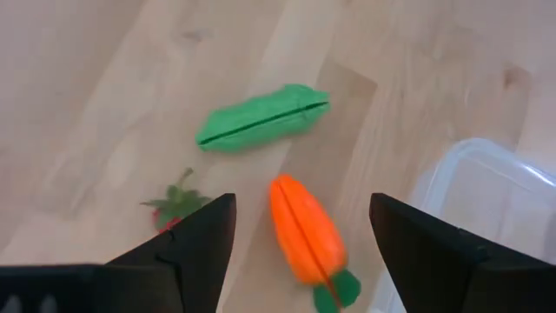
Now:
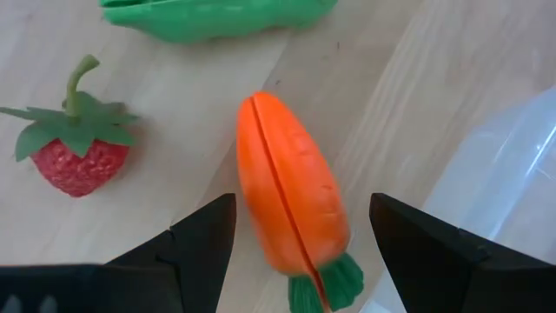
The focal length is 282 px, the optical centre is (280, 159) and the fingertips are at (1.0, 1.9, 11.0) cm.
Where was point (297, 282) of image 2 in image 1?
[317, 289]
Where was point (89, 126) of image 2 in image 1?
[185, 206]
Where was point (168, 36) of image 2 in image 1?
[229, 152]
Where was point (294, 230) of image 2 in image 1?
[312, 256]
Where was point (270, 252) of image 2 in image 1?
[297, 271]
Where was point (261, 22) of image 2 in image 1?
[277, 135]
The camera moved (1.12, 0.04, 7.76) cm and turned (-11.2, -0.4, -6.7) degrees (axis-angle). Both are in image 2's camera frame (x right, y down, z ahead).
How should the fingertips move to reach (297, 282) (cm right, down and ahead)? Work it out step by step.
In image 1: (317, 289)
Lens distortion: small
With the camera's turn undone = (317, 289) rotated by (11.2, 0.4, 6.7) degrees = (305, 230)
Parallax in y = 230 - 282 = -52 px
Pixels from centre = 230 - 159 = 71 px
Depth = (focal length · move down - pixels from centre · move ahead) / parallax = (282 · 0.04 - 71 · 7.76) / (-52) = (11.28 - 550.96) / (-52) = -539.68 / (-52) = 10.4 cm
Right of the camera = (x - centre x) · depth / focal length = (297 - 280) · 10.4 / 282 = 0.6 cm
Down from the camera = (y - centre y) · depth / focal length = (282 - 159) · 10.4 / 282 = 4.5 cm
From the fingertips = (right, down, depth) - fingertips = (0.6, 4.5, 10.4) - (1.0, 1.9, 11.0) = (-0.4, 2.6, -0.6) cm
Between the fingers? no
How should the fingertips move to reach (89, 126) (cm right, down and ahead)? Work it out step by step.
In image 1: (185, 206)
Lens distortion: small
With the camera's turn undone = (185, 206) rotated by (11.2, 0.4, 6.7) degrees = (186, 139)
Parallax in x = 186 - 89 = 97 px
Pixels from centre = 186 - 280 = -94 px
Depth = (focal length · move right - pixels from centre · move ahead) / parallax = (282 · 1.12 - (-94) · 7.76) / 97 = (315.84 - (-729.44)) / 97 = 1045.28 / 97 = 10.8 cm
Right of the camera = (x - centre x) · depth / focal length = (89 - 280) · 10.8 / 282 = -7.3 cm
Down from the camera = (y - centre y) · depth / focal length = (126 - 159) · 10.8 / 282 = -1.3 cm
From the fingertips = (right, down, depth) - fingertips = (-7.3, -1.3, 10.8) - (1.0, 1.9, 11.0) = (-8.3, -3.2, -0.2) cm
Between the fingers? no
